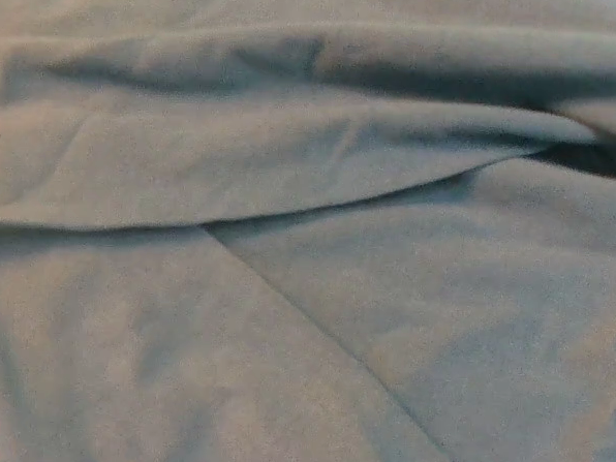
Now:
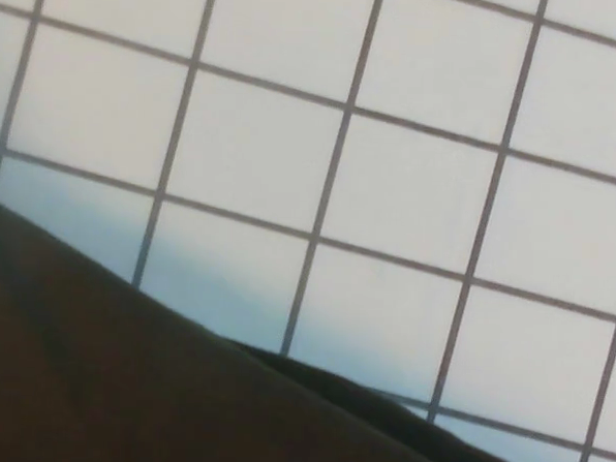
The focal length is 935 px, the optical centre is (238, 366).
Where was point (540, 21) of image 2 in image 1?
out of view
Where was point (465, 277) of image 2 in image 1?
out of view
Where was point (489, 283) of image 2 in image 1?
out of view
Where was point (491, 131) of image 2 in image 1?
out of view
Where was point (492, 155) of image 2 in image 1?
out of view
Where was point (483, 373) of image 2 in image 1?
out of view
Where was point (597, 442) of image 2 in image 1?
out of view
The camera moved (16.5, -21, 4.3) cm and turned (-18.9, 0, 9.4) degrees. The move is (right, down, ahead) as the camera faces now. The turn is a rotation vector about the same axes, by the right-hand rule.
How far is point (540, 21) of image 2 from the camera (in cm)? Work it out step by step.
Match in image 1: out of view, so can't triangulate
Depth by eye: about 27.8 cm
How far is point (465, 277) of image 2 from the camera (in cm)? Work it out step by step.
Match in image 1: out of view, so can't triangulate
Depth by eye: about 27.7 cm
